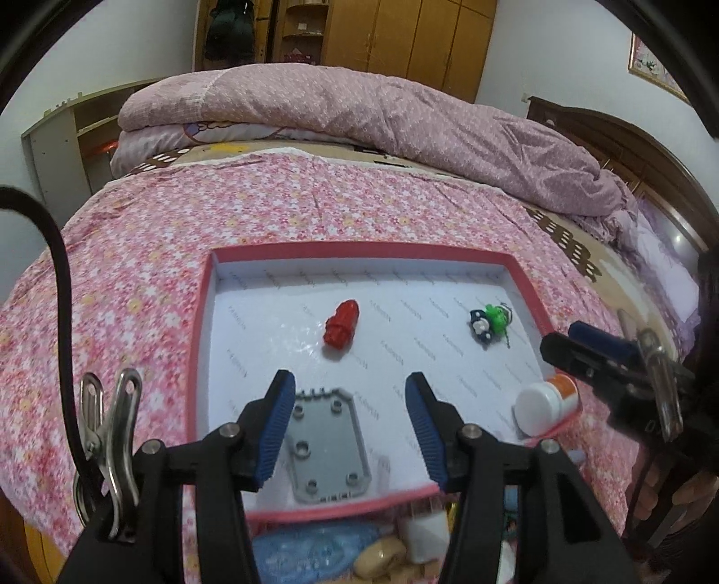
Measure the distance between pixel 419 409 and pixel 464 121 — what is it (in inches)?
29.68

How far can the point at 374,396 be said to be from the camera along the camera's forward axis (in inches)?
6.82

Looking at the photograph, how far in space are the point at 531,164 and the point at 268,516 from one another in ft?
2.808

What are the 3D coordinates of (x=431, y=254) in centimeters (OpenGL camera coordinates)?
(7.2, 4.6, -23.0)

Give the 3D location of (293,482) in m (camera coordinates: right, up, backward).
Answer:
(-0.031, -0.098, -0.129)

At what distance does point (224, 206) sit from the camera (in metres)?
0.291

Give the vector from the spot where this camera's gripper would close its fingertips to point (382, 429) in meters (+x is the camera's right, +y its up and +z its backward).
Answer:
(0.022, -0.043, -0.032)

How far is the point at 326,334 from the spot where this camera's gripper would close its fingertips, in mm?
54

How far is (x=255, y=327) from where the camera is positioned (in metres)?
0.184

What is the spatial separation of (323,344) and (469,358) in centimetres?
11.6

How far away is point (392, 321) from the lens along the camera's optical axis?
20.8 centimetres

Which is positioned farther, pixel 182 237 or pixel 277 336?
pixel 182 237

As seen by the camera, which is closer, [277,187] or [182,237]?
[182,237]

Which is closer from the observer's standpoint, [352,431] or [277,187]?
[352,431]

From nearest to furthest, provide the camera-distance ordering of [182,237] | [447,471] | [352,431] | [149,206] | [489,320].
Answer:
[447,471]
[352,431]
[489,320]
[182,237]
[149,206]

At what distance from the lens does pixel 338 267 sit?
8.75 inches

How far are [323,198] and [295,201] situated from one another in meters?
0.035

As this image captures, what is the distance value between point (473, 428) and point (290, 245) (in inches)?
6.63

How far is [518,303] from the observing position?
0.787 feet

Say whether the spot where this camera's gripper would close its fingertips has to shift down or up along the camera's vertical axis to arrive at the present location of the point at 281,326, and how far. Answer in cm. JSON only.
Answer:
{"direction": "up", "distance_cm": 2.1}

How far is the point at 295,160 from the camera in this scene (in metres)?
0.383

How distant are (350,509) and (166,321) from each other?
0.555 ft

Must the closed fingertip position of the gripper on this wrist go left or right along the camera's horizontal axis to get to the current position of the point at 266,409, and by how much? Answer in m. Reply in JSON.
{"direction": "left", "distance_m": 0.028}

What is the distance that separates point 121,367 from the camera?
146 millimetres

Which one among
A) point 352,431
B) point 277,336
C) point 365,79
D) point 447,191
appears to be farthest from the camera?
point 365,79

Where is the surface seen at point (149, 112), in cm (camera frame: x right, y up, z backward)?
(-50.6, 49.4, -42.8)

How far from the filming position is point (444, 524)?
112 mm
